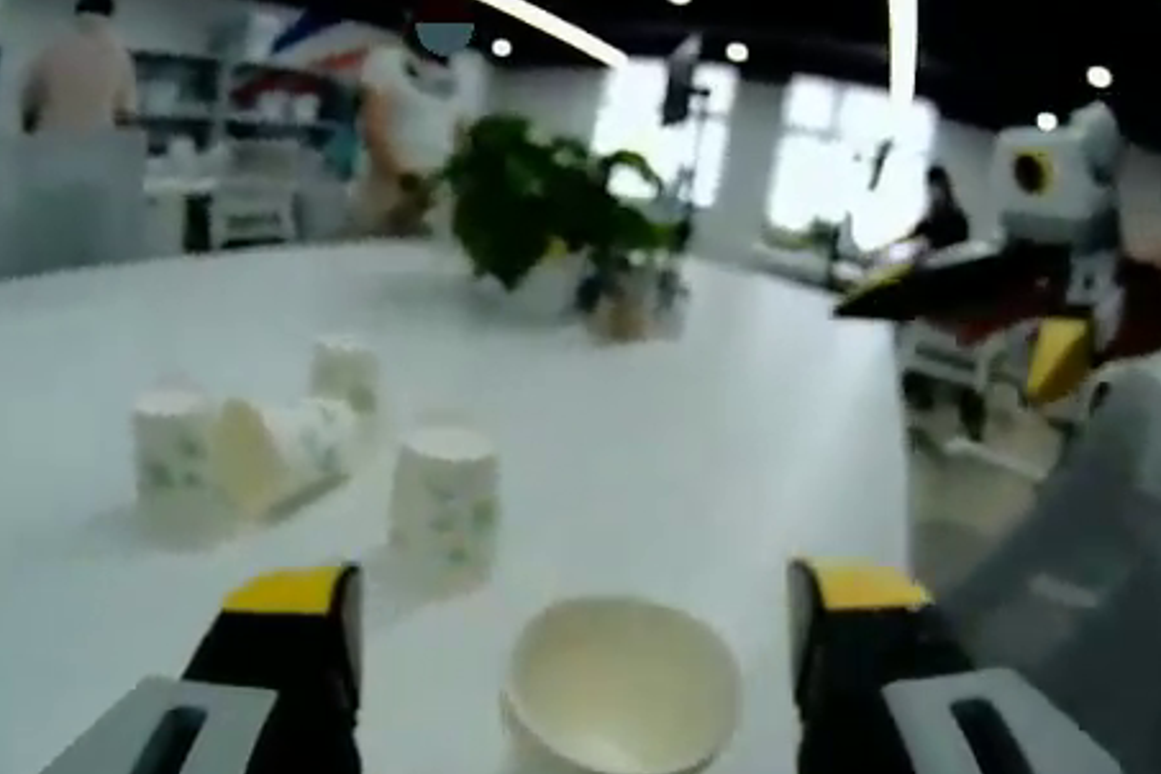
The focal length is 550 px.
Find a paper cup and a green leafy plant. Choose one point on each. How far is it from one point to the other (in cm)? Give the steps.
Paper cup: at (444, 488), depth ≈ 26.0 cm
Green leafy plant: at (531, 193), depth ≈ 69.1 cm
Gap across the image ≈ 26.0 cm
Depth gap = 69.1 - 26.0 = 43.1 cm
Distance = √(gap across the image² + depth gap²) = √(26.0² + 43.1²) = 50.3 cm
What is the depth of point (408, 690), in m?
0.205
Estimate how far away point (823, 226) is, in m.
3.911
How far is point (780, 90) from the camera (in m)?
4.683
